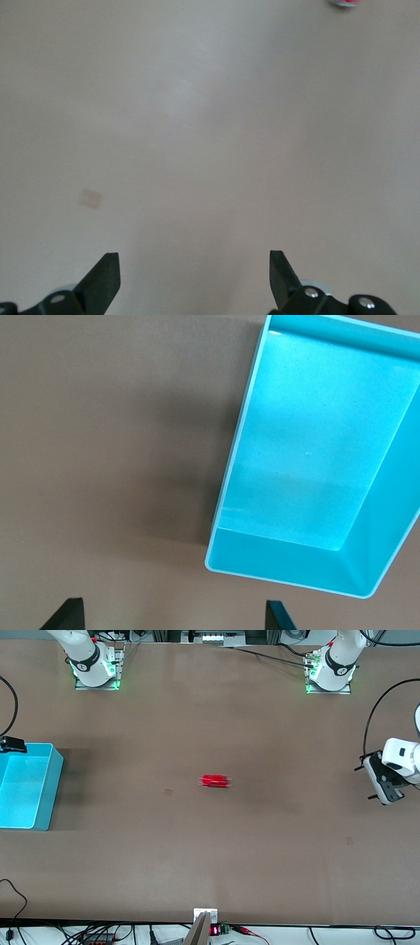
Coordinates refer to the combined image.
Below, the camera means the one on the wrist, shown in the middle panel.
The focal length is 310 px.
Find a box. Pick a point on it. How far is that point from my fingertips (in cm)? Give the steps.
Where the fingertips would meet: pixel (177, 608), depth ≈ 16.4 cm
Box: pixel (407, 502), depth ≈ 38.9 cm
Forward = object depth − fingertip depth = 38.9 − 16.4 = 22.5 cm
Right of the fingertips ≈ 27.7 cm
Down from the fingertips ≈ -5.1 cm
Distance = √(forward² + right² + down²) = √(22.5² + 27.7² + (-5.1)²) = 36.0 cm
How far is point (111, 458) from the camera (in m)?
0.462
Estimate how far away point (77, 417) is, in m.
0.438
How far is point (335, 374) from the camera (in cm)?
40.3
